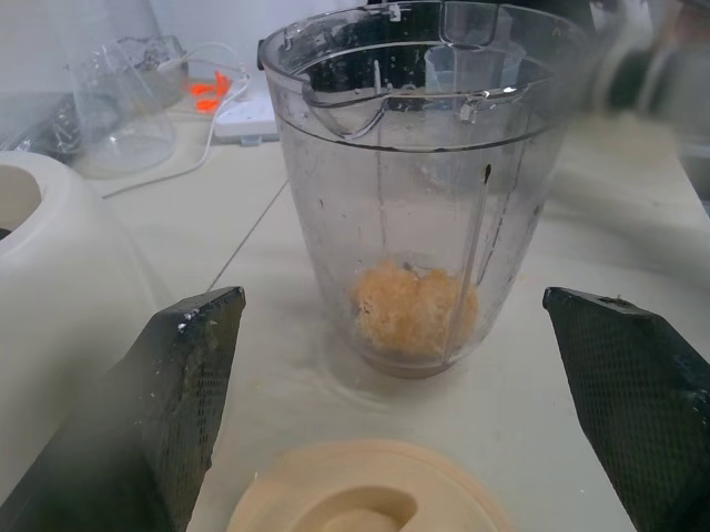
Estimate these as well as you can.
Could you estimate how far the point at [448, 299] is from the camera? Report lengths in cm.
19.8

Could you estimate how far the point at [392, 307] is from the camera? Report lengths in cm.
20.3

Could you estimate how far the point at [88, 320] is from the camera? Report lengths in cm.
15.0

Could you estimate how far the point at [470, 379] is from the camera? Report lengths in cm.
25.3

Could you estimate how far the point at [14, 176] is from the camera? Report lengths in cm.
17.0

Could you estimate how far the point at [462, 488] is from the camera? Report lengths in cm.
18.5

